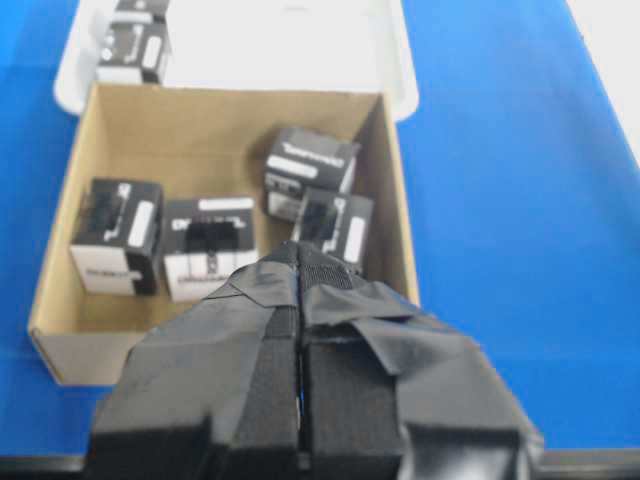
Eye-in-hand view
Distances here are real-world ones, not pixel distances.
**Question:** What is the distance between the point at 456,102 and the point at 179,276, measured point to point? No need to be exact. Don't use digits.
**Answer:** thirty-three centimetres

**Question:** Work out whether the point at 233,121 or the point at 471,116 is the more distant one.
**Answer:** the point at 471,116

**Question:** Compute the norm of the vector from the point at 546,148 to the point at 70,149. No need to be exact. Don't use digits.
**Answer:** forty-three centimetres

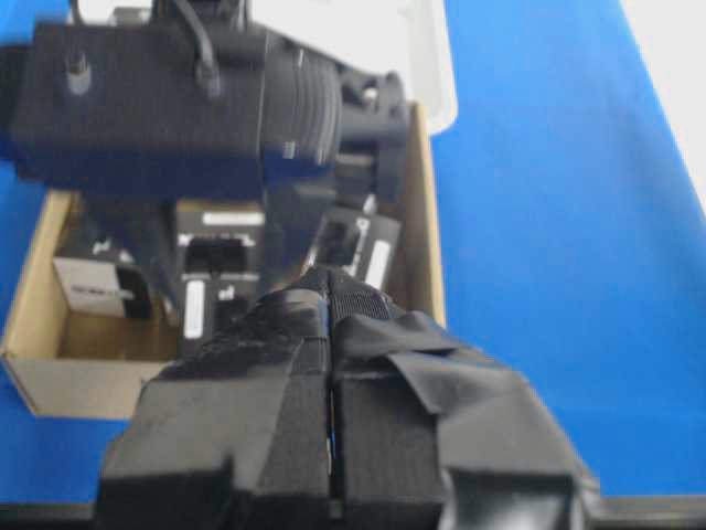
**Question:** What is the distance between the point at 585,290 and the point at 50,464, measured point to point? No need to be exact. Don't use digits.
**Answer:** thirty-seven centimetres

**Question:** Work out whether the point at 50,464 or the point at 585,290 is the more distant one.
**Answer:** the point at 585,290

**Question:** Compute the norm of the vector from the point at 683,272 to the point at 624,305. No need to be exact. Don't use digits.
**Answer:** six centimetres

